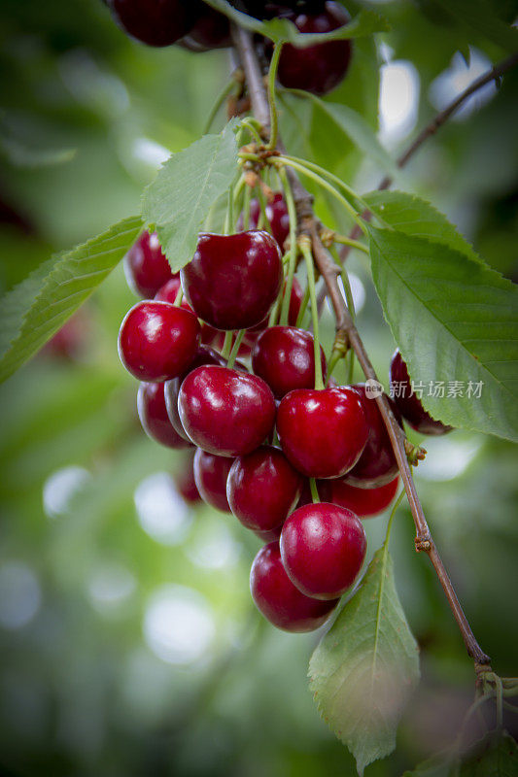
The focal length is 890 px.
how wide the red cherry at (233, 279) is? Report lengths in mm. 25 mm
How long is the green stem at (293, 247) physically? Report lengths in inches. 1.5 in
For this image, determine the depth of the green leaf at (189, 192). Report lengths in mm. 198 mm
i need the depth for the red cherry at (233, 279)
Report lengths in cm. 20.3 cm
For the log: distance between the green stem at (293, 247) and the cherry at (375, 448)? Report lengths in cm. 5.5 cm
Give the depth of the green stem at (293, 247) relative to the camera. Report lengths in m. 0.225 m
